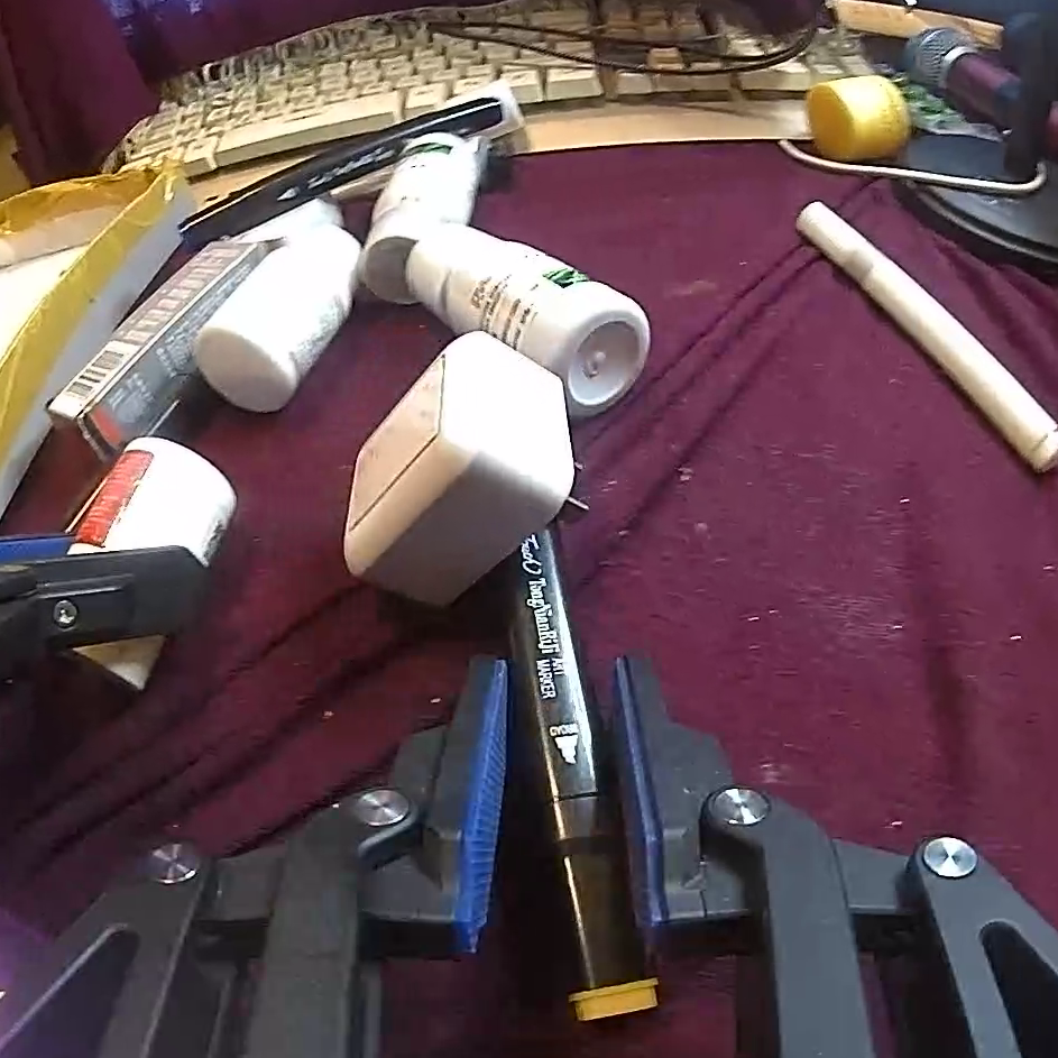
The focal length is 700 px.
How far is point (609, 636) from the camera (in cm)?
14.6
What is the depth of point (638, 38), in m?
0.313
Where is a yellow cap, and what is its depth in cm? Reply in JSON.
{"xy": [861, 117], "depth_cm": 24.4}
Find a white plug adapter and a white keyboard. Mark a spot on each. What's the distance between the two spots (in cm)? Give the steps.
White plug adapter: pixel (462, 471), depth ≈ 11.9 cm
White keyboard: pixel (343, 81), depth ≈ 32.6 cm
Difference across the image ≈ 25.2 cm
Depth difference = 32.6 − 11.9 = 20.7 cm
Straight-line distance = √(difference across the image² + depth difference²) = √(25.2² + 20.7²) = 32.6 cm
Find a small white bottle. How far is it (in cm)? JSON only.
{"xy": [518, 294], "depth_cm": 17.1}
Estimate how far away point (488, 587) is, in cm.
15.4
